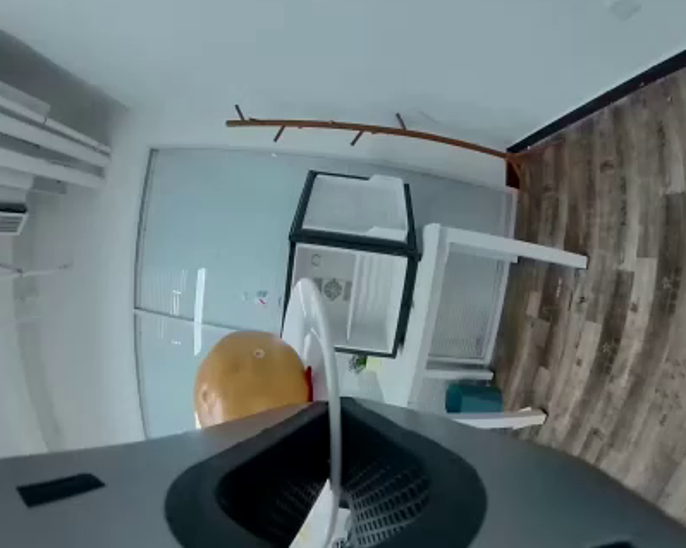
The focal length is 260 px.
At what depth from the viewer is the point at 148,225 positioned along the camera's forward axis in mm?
1377

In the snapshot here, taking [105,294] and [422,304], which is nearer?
[422,304]

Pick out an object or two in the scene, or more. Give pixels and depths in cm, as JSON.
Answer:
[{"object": "food", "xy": [248, 377], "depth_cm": 11.2}]

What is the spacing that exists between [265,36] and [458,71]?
2.541 feet

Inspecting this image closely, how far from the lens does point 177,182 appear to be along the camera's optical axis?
53.38 inches

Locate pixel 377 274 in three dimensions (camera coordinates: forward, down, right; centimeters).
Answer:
(112.7, 0.0, 15.0)

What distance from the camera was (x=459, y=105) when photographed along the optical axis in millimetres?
1095

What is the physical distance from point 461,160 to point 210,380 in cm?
162.9

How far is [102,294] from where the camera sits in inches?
54.58

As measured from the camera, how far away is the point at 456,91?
3.242 feet

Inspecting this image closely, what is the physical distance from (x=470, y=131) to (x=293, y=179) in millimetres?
1067

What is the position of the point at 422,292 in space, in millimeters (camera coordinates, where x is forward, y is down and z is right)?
(885, 66, 276)

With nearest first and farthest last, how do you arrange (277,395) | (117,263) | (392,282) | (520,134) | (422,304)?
(277,395) < (422,304) < (392,282) < (520,134) < (117,263)

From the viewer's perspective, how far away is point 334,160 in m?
1.374

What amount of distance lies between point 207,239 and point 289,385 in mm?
1514

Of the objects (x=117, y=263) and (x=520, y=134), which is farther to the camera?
(x=117, y=263)

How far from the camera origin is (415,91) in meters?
1.057

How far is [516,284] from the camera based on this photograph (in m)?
1.346
